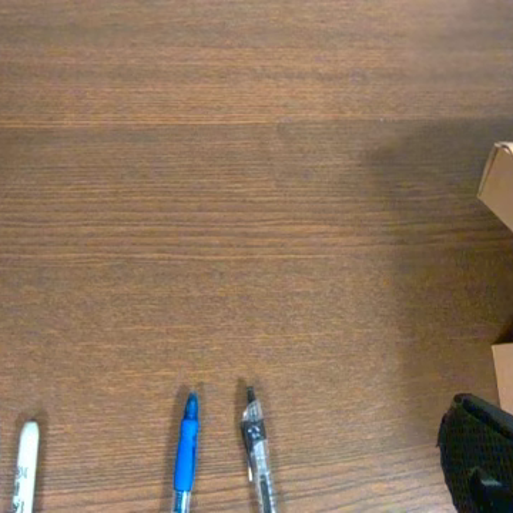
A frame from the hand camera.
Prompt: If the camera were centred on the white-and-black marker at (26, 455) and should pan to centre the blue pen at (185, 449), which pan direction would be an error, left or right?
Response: left

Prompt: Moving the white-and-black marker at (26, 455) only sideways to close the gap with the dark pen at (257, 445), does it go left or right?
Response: right

